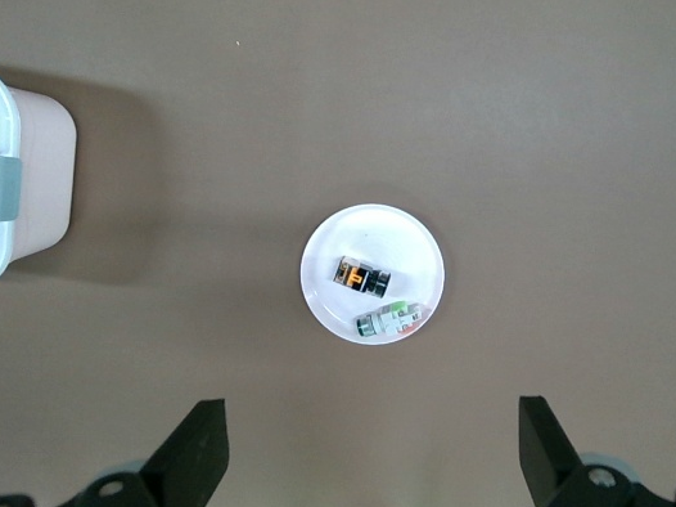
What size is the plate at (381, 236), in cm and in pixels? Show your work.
True size ≈ 18.4 cm
Edges: (301, 274), (444, 274)
Apparent size = 444 − 301 = 143 px
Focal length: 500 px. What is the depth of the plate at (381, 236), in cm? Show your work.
Distance from the camera = focal length × true size ÷ apparent size = 500 × 18.4 ÷ 143 = 64.3 cm
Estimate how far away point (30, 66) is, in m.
0.621
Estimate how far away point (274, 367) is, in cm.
67.5
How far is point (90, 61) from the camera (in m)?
0.621
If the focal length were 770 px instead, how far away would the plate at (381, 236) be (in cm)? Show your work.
Distance from the camera = focal length × true size ÷ apparent size = 770 × 18.4 ÷ 143 = 99.1 cm
